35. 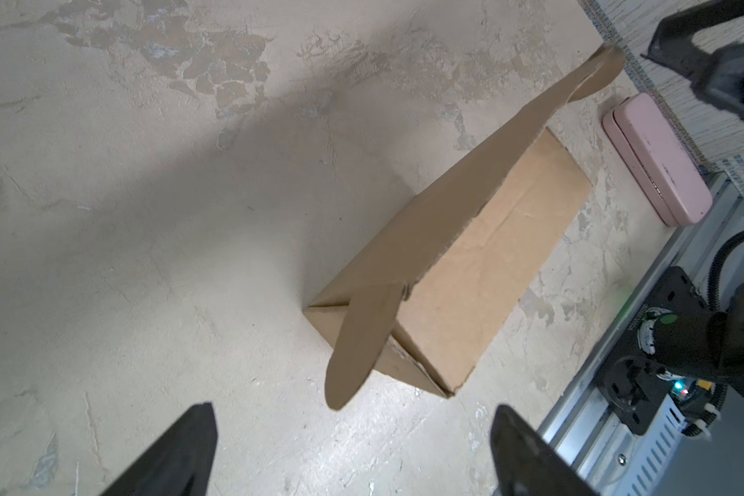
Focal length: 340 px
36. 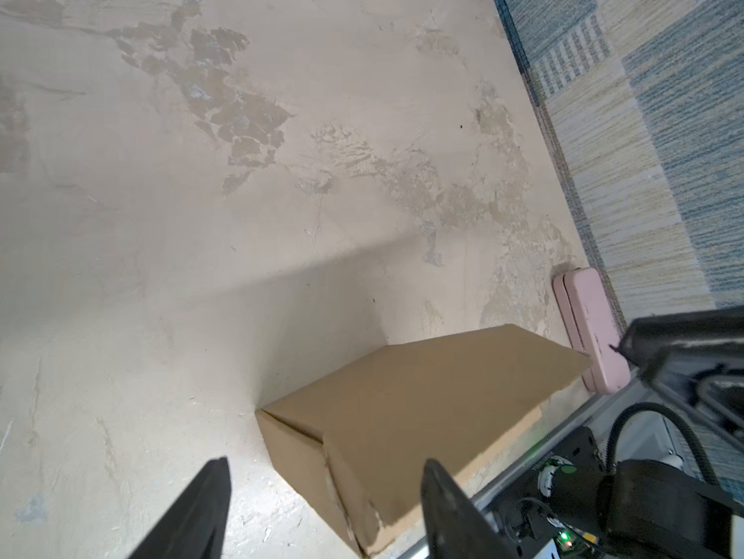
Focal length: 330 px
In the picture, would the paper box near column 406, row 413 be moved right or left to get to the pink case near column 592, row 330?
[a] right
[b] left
[a] right
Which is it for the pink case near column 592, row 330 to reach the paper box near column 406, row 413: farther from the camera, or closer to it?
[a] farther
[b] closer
[b] closer
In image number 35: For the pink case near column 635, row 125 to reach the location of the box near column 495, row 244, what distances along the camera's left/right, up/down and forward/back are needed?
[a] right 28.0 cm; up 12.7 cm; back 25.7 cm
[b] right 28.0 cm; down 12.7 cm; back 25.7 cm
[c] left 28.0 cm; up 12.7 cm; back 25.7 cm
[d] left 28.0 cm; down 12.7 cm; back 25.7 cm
[d] left 28.0 cm; down 12.7 cm; back 25.7 cm
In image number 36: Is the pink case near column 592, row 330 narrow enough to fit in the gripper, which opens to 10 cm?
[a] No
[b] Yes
[b] Yes
